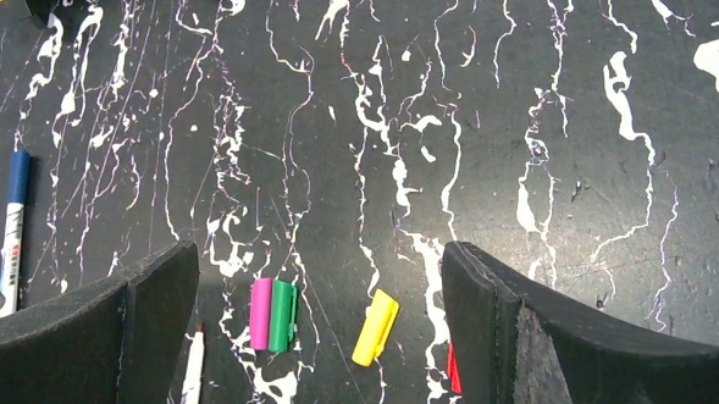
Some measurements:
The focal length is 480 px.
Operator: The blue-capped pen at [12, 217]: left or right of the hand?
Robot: Confirmed: left.
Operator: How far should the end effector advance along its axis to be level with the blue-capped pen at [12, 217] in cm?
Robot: The blue-capped pen at [12, 217]: 13.6 cm.
